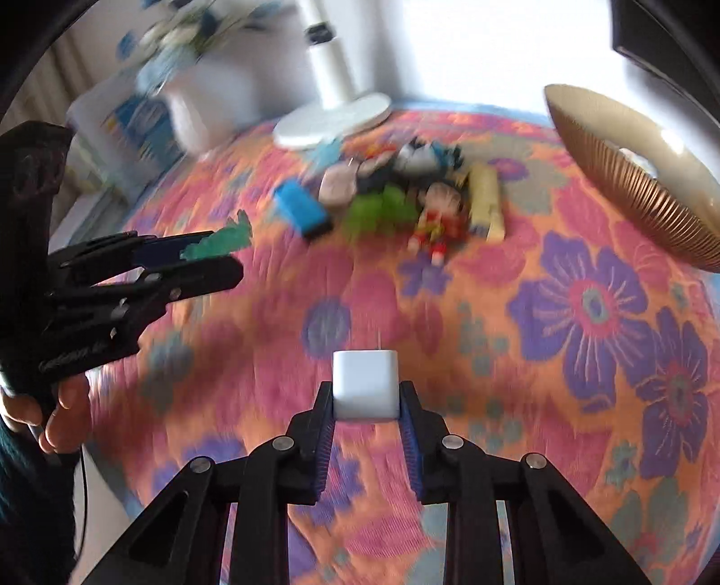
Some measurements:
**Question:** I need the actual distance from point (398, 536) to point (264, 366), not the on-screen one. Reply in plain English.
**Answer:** A string stretched from point (398, 536) to point (264, 366) would measure 11.2 cm.

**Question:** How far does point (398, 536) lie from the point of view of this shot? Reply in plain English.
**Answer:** Point (398, 536) appears at a camera distance of 9.4 cm.

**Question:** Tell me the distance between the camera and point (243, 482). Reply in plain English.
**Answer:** The photo places point (243, 482) at a depth of 5.8 cm.

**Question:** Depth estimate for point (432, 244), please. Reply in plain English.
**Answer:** The distance between the camera and point (432, 244) comes out to 15.3 cm.

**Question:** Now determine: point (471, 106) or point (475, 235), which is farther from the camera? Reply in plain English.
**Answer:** Between point (471, 106) and point (475, 235), the more distant from the lens is point (471, 106).

